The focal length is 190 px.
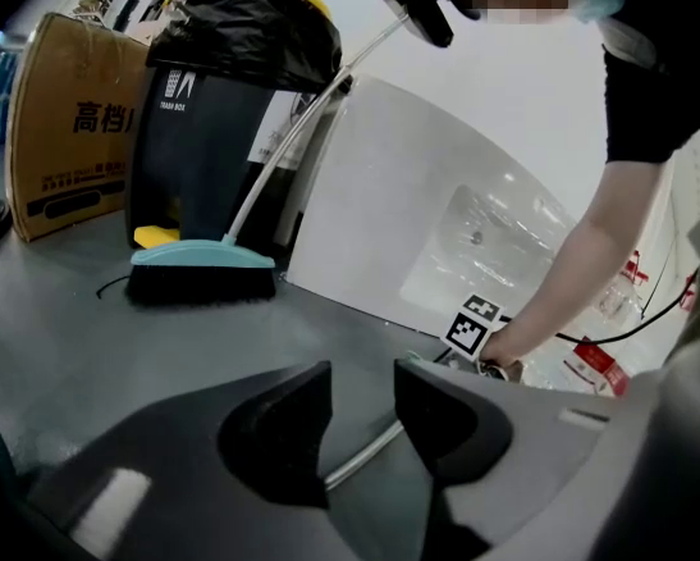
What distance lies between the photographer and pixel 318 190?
15.04 inches

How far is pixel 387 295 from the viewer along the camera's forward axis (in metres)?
0.480

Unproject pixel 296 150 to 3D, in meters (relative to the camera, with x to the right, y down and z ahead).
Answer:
(-0.131, -0.303, 0.395)

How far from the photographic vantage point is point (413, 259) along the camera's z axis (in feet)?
1.406

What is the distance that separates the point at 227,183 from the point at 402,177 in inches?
12.57

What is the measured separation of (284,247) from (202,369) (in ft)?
1.633

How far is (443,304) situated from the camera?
477 mm

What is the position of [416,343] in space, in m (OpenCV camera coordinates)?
(0.174, 0.170, 0.484)

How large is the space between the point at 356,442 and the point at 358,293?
32.1 centimetres

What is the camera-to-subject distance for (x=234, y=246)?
1.096 feet

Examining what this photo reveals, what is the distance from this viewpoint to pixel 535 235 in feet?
1.156

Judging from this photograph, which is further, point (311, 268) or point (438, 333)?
point (438, 333)

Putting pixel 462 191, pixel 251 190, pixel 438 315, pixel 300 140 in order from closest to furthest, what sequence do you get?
pixel 251 190
pixel 462 191
pixel 300 140
pixel 438 315

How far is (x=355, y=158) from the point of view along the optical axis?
13.43 inches

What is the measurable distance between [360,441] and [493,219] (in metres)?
0.501

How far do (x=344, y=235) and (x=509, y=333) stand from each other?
1.182 ft

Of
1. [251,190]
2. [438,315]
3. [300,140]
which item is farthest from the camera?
[438,315]

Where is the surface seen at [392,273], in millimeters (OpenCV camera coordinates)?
(100, -16, 452)

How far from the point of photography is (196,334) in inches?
10.87

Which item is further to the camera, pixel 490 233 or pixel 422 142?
pixel 490 233

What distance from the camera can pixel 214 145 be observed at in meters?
0.223

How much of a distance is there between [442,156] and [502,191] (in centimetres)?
15.9
